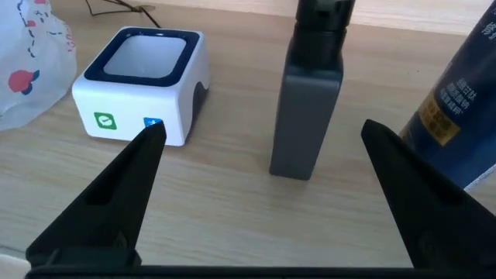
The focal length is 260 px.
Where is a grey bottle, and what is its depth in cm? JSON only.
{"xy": [310, 100], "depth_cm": 15.2}
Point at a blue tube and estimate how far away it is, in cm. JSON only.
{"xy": [457, 115], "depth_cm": 14.9}
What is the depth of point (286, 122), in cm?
16.8
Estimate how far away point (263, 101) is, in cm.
29.2
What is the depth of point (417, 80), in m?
0.331
